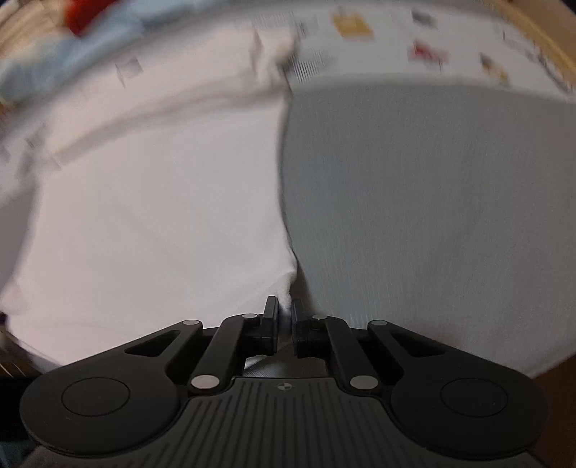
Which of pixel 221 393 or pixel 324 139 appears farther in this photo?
pixel 324 139

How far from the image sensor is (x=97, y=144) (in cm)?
33.9

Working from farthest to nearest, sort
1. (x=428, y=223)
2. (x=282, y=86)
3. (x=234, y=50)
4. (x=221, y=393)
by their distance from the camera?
(x=234, y=50) > (x=282, y=86) > (x=428, y=223) > (x=221, y=393)

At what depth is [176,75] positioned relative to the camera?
1.203 ft

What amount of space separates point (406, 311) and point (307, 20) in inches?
19.82

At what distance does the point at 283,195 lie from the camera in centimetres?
25.5

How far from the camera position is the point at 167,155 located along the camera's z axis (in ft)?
0.951

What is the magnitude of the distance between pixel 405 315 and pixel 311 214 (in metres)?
0.122

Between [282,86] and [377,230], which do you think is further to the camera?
[282,86]

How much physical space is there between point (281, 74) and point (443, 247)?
0.983 feet

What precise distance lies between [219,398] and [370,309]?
0.179 m

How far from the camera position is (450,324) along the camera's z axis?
0.628 ft

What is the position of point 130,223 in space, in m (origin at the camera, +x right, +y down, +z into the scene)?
(-0.177, -0.020, 0.269)

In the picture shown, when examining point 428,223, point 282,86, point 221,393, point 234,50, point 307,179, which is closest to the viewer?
point 221,393

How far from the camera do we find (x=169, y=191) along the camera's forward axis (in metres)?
0.273

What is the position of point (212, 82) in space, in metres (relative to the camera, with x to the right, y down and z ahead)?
(-0.108, -0.233, 0.335)

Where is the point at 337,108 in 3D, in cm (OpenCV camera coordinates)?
(5.9, -15.6, 28.5)

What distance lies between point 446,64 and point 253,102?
307 mm

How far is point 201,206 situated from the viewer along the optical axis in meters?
0.259

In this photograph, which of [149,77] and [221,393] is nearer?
[221,393]

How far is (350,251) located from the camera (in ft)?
0.745

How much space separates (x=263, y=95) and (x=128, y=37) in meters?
0.618

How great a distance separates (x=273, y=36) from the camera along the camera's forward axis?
14.25 inches
